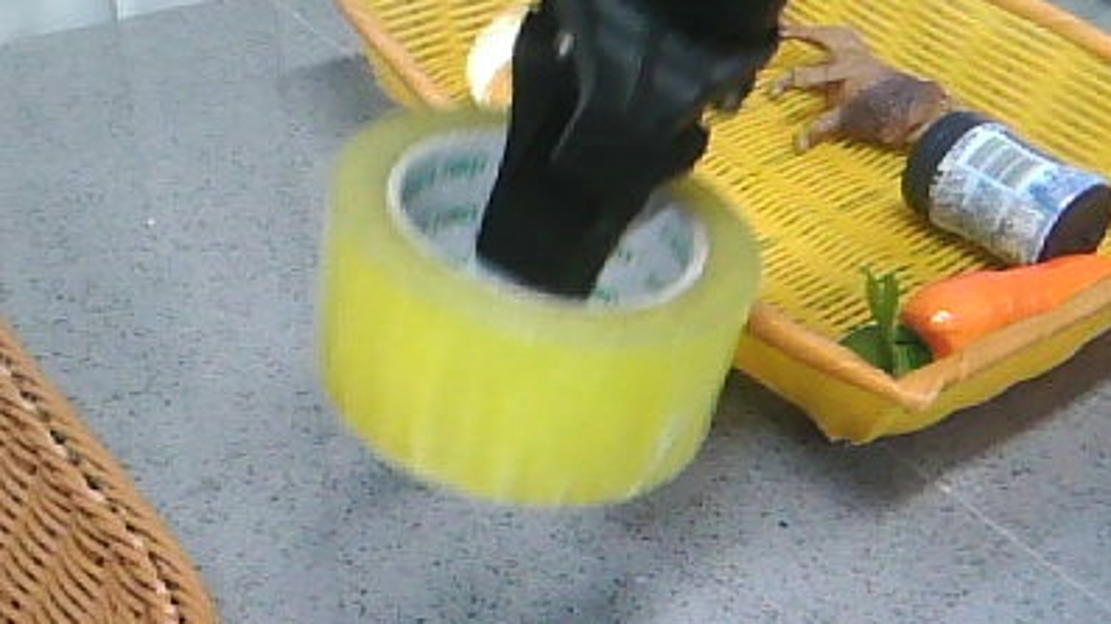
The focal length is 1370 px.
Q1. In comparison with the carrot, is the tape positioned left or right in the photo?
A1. left

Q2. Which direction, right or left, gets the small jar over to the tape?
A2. left

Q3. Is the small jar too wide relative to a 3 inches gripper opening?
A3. No.

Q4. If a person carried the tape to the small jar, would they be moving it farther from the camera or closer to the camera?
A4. farther

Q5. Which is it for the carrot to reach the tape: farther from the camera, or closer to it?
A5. closer

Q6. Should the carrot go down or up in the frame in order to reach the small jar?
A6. up

